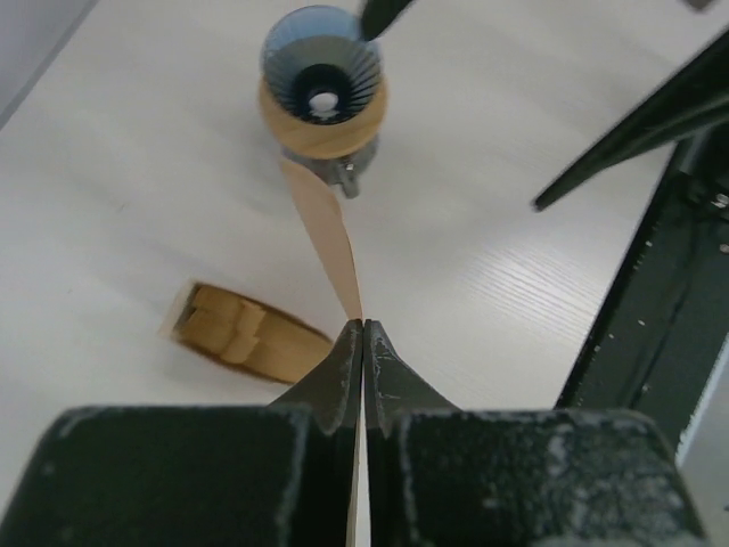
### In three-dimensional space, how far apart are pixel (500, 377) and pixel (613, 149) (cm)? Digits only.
37.6

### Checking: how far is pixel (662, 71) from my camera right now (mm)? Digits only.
534

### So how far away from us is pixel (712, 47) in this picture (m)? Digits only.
0.114

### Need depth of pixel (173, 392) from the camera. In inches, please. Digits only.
18.5

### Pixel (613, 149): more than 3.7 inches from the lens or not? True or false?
true

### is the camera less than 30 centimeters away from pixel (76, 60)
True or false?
false

